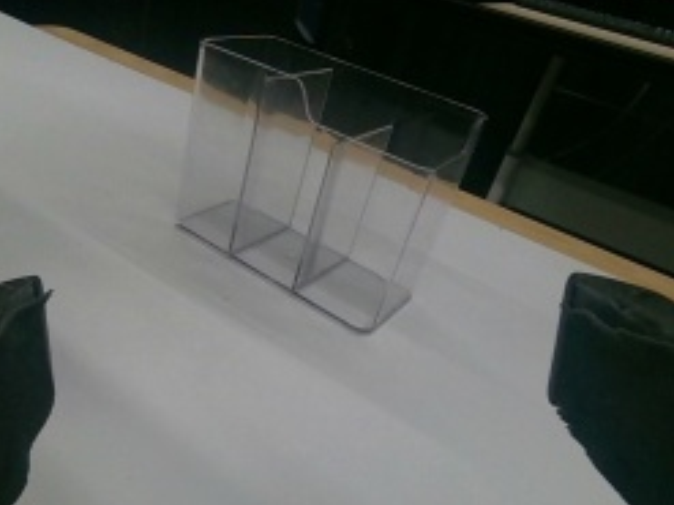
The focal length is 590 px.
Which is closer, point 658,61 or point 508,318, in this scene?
point 508,318

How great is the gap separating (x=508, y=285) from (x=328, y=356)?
0.504 ft

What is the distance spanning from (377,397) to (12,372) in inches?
7.63

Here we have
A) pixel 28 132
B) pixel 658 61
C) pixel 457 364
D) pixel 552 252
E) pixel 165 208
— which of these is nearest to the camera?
pixel 457 364

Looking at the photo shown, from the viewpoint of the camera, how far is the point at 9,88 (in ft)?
1.395

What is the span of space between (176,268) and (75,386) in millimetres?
94

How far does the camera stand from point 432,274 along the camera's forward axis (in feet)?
1.169

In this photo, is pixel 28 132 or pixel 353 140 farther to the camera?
pixel 28 132

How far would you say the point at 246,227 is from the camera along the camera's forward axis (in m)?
0.295

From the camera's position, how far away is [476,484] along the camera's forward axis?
0.730ft

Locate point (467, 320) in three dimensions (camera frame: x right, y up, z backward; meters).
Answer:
(0.067, -0.036, -0.323)

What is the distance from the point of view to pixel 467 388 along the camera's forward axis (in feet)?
0.890

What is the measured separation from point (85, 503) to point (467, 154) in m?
0.206

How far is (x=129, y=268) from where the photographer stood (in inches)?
10.81

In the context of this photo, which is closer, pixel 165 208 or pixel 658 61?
pixel 165 208

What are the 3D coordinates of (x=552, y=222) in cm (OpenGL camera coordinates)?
(57.9, 8.1, -172.7)

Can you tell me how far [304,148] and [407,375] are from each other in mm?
109

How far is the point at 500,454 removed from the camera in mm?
241

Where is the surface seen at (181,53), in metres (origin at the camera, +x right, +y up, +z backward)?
(-0.424, 0.542, -1.575)

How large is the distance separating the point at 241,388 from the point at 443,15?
1.068 metres

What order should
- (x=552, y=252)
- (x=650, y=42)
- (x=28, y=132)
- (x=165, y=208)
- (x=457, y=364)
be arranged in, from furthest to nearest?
(x=650, y=42)
(x=552, y=252)
(x=28, y=132)
(x=165, y=208)
(x=457, y=364)

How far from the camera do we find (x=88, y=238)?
286 millimetres

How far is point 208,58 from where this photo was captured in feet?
0.901
